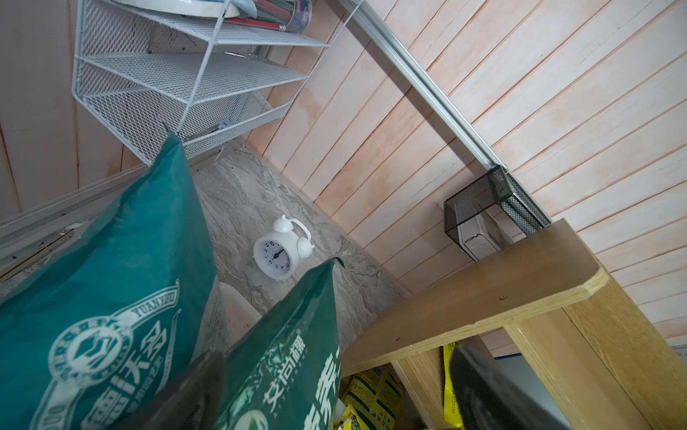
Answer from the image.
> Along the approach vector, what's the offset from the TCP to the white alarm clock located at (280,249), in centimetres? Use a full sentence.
The forward offset of the white alarm clock located at (280,249) from the gripper's fingertips along the gripper's pointing direction is 29.8 cm.
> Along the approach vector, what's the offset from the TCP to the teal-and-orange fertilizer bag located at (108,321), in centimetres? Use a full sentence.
The forward offset of the teal-and-orange fertilizer bag located at (108,321) from the gripper's fingertips along the gripper's pointing direction is 0.8 cm.
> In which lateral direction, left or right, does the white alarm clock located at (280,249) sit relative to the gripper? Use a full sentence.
From the hand's current position, the white alarm clock located at (280,249) is to the left.
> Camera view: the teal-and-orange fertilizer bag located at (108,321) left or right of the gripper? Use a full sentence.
The lateral correction needed for the teal-and-orange fertilizer bag located at (108,321) is to the left.
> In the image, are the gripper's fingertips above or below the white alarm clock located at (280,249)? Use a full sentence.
In the image, the gripper's fingertips are below the white alarm clock located at (280,249).
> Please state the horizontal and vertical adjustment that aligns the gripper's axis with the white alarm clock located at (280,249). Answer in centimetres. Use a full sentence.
In the gripper frame, pointing the fingers straight at the white alarm clock located at (280,249) calls for a shift of 10.4 cm left and 15.3 cm down.
